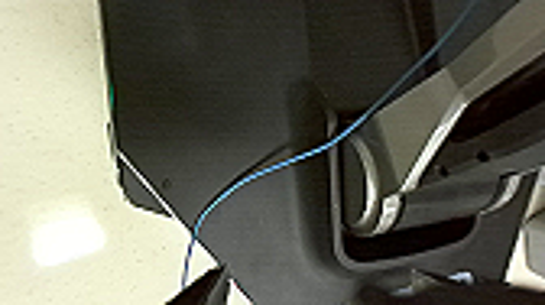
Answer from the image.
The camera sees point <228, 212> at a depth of 32.2 centimeters.
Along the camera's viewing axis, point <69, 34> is 55.0 centimeters out.
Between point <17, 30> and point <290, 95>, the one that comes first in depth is point <290, 95>.
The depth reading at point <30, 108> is 54.6 centimeters.
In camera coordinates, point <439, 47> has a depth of 41.0 centimeters.
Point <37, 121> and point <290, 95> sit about 50.7 centimeters from each other.
